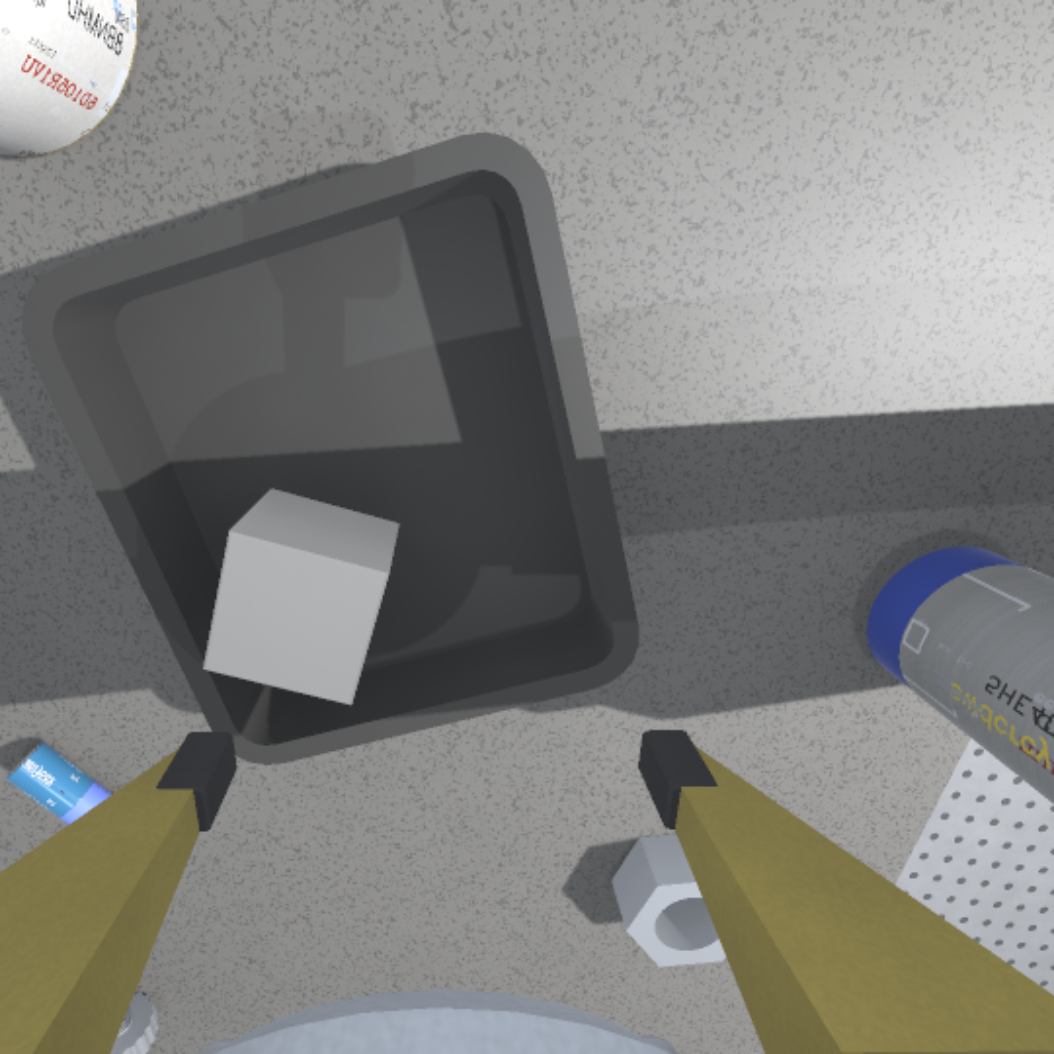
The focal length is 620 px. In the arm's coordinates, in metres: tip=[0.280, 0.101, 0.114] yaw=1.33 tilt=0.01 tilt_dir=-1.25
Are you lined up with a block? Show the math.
Block: at (299, 596)
Spot straight below the gripper: (440, 570)
Gap right in the picture ≈ -0.033 m
Gap up in the picture ≈ 0.010 m (measured in the arm's xy plane; from this camera angle, the point appears below the landing spot)
Picture right, in the arm's axes = (cos(yaw), sin(yaw)) = (cos(1.33), sin(1.33)) = (0.238, 0.971)
Picture up, in the arm's axes = (-sin(yaw), cos(yaw)) = (-0.971, 0.238)
Move = gap right × picture right + gap up × picture up = -0.033 × (0.238, 0.971) + 0.010 × (-0.971, 0.238) = (-0.018, -0.030) m
Goal = tip + move = (0.280, 0.101) + (-0.018, -0.030) = (0.262, 0.071) m
Length of the move = √((-0.018)² + (-0.030)²) = 0.035 m
Lined up (within 0.02 m)? 0.035 ≥ 0.02, so no
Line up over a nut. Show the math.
Nut: at (656, 887)
Spot straight below the gripper: (440, 570)
Gap right in the picture ≈ 0.073 m
Gap up in the picture ≈ -0.108 m
Picture right, in the arm's axes = (cos(yaw), sin(yaw)) = (cos(1.33), sin(1.33)) = (0.238, 0.971)
Picture up, in the arm's axes = (-sin(yaw), cos(yaw)) = (-0.971, 0.238)
Move = gap right × picture right + gap up × picture up = 0.073 × (0.238, 0.971) + (-0.108) × (-0.971, 0.238) = (0.122, 0.045) m
Goal = tip + move = (0.280, 0.101) + (0.122, 0.045) = (0.402, 0.146) m
Length of the move = √(0.122² + 0.045²) = 0.130 m
Lined up before moving (within 0.02 m)? 0.130 ≥ 0.02, so no
